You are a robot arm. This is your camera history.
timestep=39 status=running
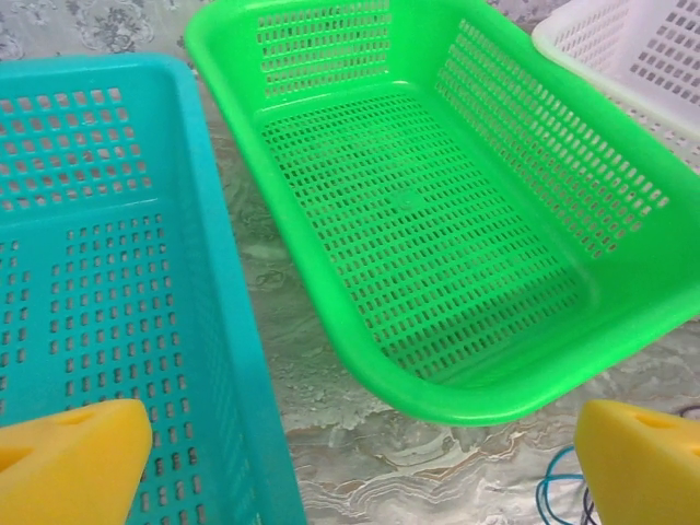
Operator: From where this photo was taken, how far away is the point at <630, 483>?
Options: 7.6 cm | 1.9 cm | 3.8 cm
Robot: 7.6 cm
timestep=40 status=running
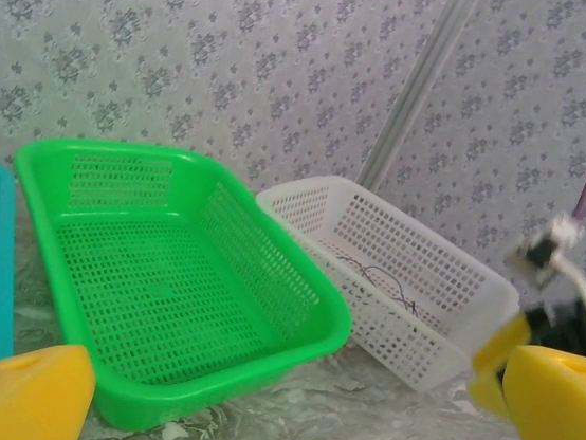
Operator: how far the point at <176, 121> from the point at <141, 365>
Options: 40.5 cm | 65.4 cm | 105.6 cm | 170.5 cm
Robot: 40.5 cm
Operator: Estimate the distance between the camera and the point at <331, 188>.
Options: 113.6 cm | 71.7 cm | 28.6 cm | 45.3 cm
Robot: 71.7 cm
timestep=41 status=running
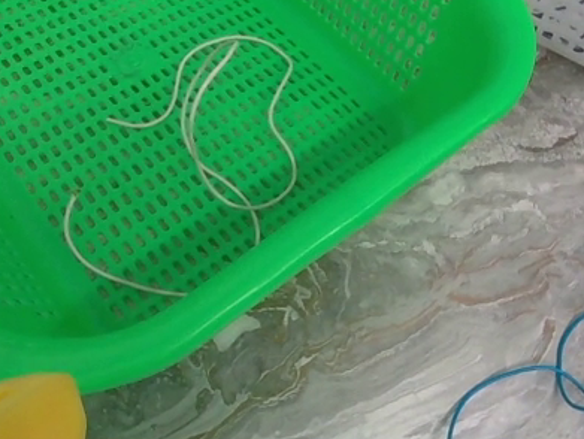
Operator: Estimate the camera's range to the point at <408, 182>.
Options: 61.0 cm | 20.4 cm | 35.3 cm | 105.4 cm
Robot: 20.4 cm
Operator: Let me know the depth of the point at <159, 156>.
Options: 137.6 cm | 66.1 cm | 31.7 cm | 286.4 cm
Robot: 31.7 cm
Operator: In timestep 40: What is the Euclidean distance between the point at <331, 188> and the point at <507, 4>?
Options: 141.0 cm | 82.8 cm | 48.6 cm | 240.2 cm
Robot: 48.6 cm
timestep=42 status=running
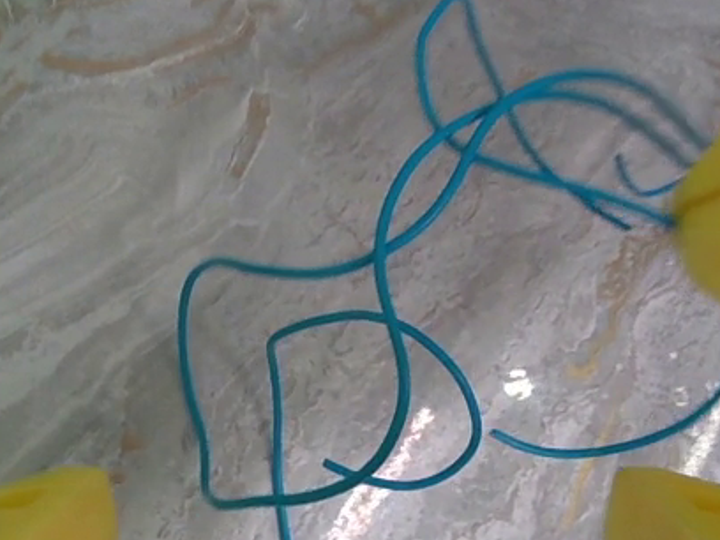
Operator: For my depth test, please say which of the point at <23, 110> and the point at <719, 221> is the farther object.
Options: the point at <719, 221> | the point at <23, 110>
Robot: the point at <23, 110>
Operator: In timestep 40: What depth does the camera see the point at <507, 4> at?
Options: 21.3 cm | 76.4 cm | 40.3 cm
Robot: 76.4 cm
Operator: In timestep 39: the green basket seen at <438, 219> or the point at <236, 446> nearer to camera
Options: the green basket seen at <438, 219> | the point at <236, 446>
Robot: the point at <236, 446>
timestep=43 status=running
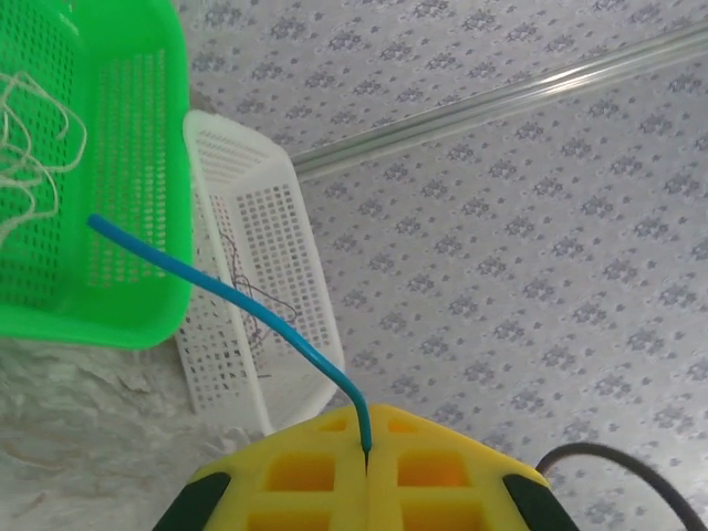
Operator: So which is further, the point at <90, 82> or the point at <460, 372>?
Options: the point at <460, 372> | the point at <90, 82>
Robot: the point at <460, 372>
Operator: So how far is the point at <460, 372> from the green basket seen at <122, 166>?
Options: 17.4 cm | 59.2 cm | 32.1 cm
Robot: 59.2 cm
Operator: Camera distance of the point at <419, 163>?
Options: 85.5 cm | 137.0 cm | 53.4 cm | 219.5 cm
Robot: 85.5 cm
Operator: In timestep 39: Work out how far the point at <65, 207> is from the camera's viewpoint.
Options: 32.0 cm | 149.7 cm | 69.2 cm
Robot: 32.0 cm
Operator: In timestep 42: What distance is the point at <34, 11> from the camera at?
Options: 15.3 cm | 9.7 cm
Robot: 15.3 cm
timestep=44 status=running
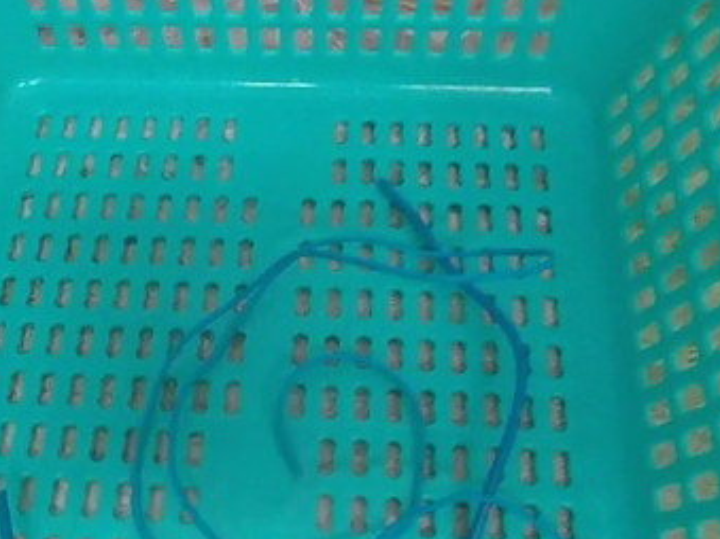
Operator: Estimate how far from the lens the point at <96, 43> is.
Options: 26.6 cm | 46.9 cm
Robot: 26.6 cm
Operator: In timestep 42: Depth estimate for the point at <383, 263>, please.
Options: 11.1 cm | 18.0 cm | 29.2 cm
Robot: 18.0 cm
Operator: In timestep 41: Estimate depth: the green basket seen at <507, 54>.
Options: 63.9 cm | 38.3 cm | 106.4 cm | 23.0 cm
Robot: 23.0 cm
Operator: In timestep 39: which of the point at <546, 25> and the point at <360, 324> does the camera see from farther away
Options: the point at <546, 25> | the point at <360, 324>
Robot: the point at <546, 25>
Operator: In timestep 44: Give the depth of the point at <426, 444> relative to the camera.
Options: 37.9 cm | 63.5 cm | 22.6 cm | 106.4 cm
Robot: 22.6 cm
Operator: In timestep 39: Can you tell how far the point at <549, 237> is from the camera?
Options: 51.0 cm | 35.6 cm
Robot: 35.6 cm
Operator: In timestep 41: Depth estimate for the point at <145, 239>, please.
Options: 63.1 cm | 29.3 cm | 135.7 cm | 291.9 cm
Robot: 29.3 cm
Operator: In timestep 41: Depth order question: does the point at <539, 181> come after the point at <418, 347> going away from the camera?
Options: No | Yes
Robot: Yes
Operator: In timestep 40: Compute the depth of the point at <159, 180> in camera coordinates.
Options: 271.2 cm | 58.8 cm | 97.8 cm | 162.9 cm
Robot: 58.8 cm
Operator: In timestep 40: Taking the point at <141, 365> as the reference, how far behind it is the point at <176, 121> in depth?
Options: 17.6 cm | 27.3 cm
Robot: 27.3 cm
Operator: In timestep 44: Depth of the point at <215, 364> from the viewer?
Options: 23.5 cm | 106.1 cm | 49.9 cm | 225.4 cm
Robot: 23.5 cm
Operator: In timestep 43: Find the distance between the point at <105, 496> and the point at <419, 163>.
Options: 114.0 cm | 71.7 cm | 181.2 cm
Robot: 71.7 cm
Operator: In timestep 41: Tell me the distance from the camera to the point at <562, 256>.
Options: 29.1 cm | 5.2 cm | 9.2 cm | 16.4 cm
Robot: 29.1 cm
